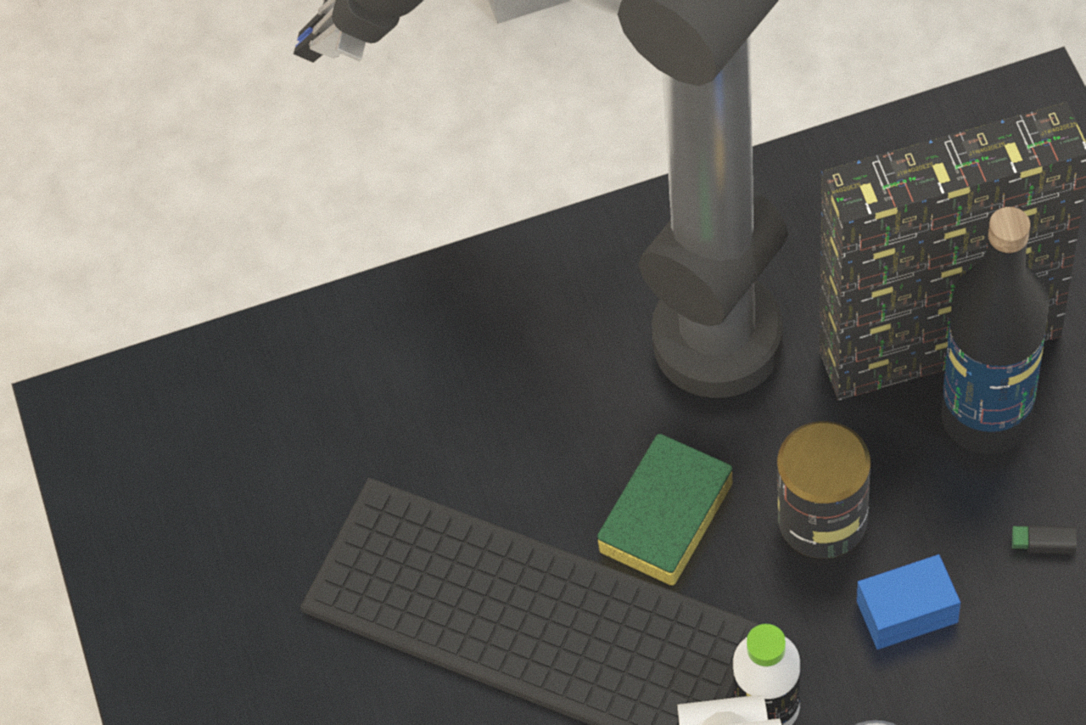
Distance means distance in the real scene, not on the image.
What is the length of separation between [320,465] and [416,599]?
6.43 inches

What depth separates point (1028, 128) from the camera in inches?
86.25

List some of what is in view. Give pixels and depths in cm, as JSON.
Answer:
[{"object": "sponge", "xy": [665, 508], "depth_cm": 233.7}, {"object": "plug", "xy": [1045, 539], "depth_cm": 231.0}]

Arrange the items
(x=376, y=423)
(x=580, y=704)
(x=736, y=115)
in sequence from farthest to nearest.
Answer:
1. (x=376, y=423)
2. (x=580, y=704)
3. (x=736, y=115)

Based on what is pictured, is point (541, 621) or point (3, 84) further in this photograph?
point (3, 84)

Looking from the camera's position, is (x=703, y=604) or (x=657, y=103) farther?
(x=657, y=103)

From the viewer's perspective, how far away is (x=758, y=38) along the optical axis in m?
3.644

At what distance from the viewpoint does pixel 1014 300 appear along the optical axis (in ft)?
7.172

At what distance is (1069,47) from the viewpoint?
3599 mm

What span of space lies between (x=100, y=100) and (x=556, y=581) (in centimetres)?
156.3

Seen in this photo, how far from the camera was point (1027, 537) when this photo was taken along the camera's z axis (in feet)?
7.594

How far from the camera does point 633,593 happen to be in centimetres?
231.5

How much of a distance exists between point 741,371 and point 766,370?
0.096ft

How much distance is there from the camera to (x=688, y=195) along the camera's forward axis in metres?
2.191

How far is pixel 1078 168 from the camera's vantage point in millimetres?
2191

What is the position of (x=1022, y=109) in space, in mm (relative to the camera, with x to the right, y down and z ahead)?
(431, -227, 2539)

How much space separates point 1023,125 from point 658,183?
1.421ft

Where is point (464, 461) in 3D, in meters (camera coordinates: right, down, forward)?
(-0.067, 0.084, 2.407)
